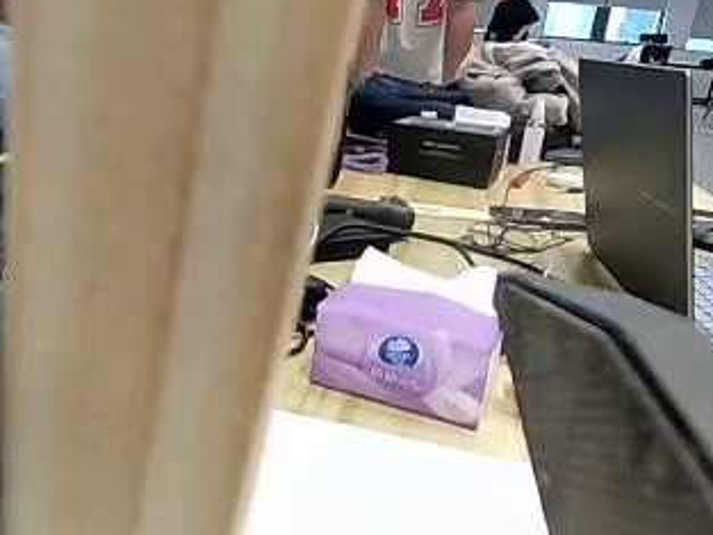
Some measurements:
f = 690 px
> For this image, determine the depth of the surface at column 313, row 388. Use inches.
19.2 inches
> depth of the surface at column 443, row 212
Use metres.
0.991 metres
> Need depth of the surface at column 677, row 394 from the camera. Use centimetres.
6.6 centimetres
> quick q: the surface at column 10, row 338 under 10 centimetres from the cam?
yes
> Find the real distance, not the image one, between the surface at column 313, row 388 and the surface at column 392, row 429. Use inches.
2.6 inches
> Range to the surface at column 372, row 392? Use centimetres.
47.9 centimetres
